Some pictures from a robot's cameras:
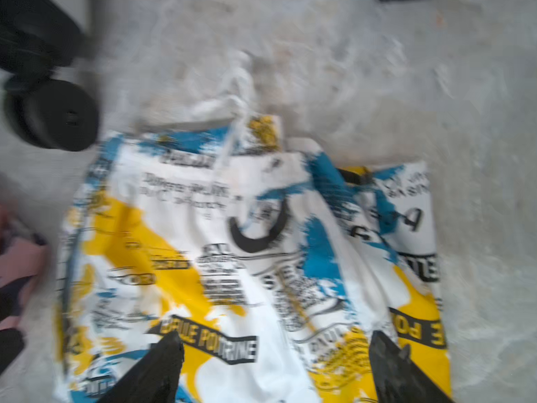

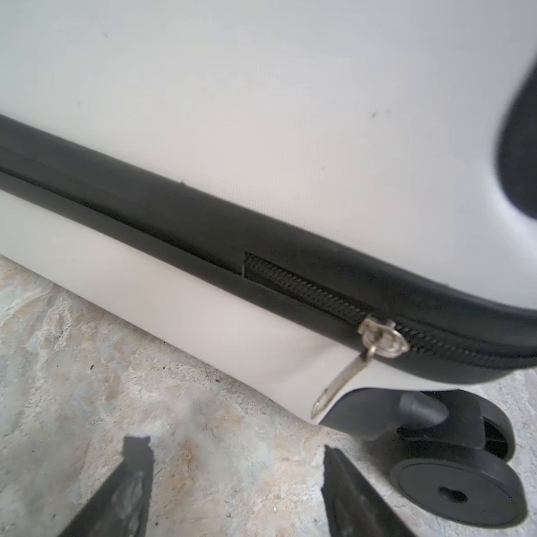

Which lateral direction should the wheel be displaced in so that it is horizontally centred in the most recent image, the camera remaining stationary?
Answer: left
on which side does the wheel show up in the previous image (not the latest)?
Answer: left
